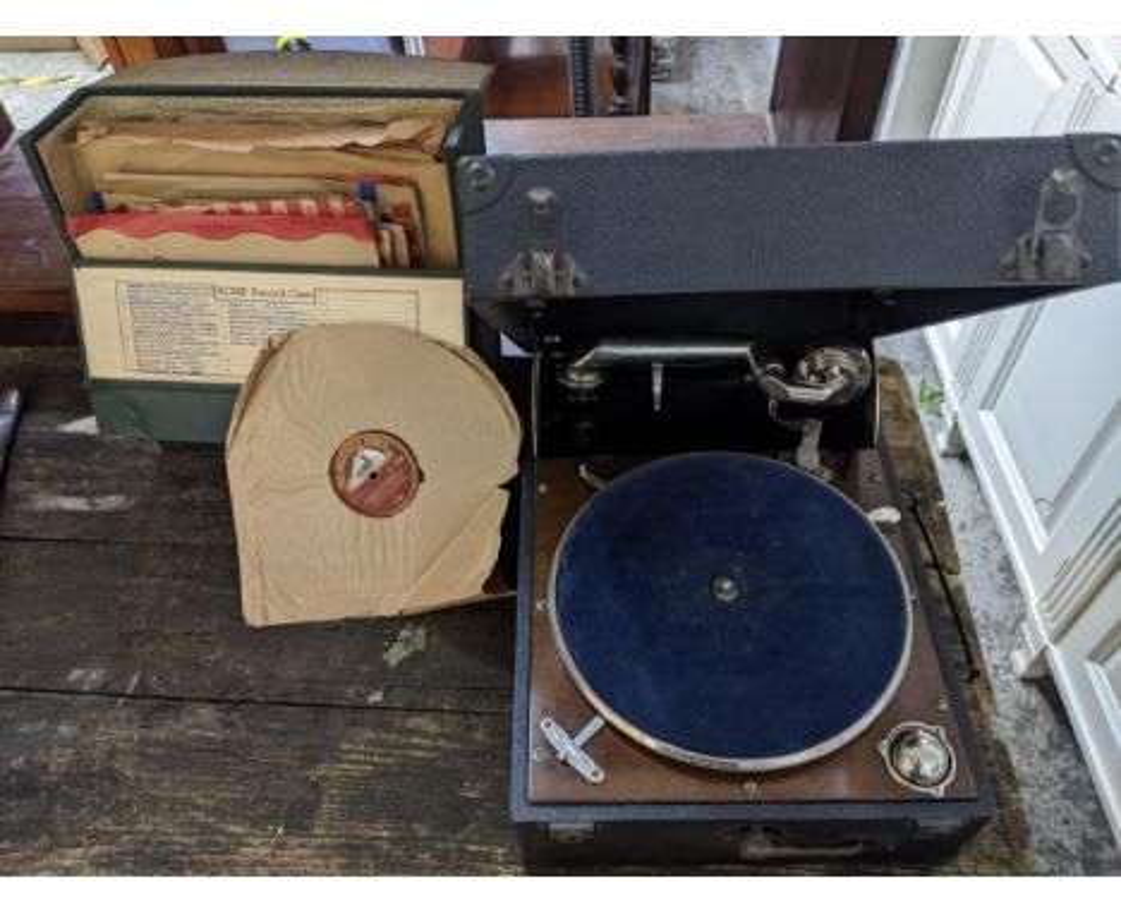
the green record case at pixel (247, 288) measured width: 13 in.
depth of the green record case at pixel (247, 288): 39 in.
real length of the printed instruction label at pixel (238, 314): 11 in.
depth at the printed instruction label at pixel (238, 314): 40 in.
